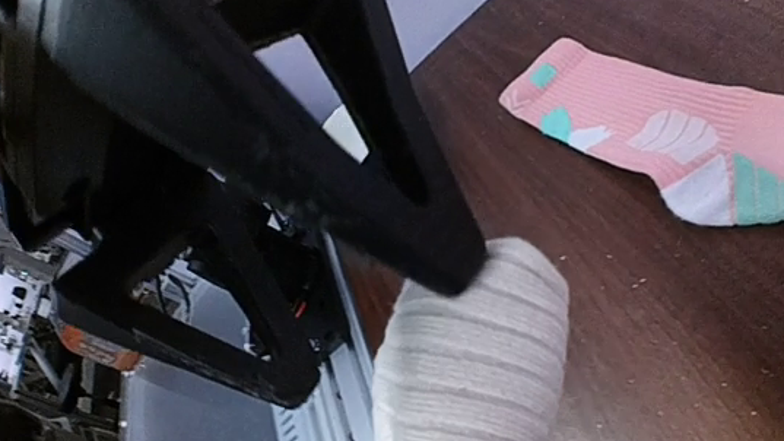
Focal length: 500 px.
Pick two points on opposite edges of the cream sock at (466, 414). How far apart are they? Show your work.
Actual span ≈ 3.2 cm
Edges: (374, 403), (551, 426)
Span in pixels = √((551 - 374)² + (426 - 403)²) = 178 px
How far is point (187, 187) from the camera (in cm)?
13.5
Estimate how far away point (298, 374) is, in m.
0.128
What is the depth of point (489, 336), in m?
0.082
